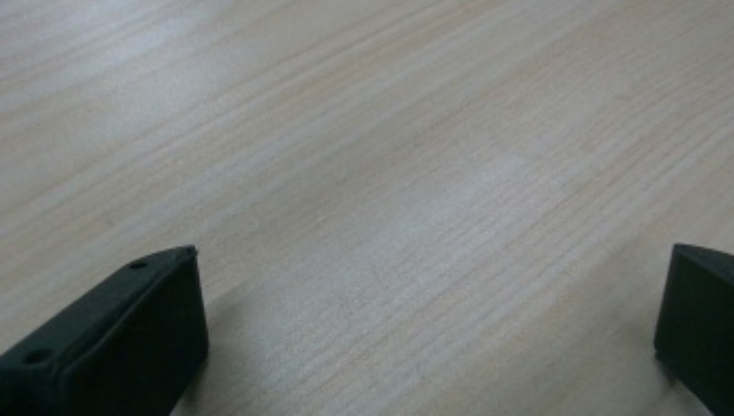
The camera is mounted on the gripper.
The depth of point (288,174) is 121 millimetres.
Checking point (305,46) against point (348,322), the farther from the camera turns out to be point (305,46).
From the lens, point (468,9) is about 148 millimetres away.
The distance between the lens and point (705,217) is 114 millimetres.
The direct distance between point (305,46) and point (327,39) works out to 7 millimetres.
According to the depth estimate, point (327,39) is 142 millimetres from the camera.
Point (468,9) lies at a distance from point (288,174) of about 80 millimetres.
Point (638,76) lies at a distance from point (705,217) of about 47 millimetres.
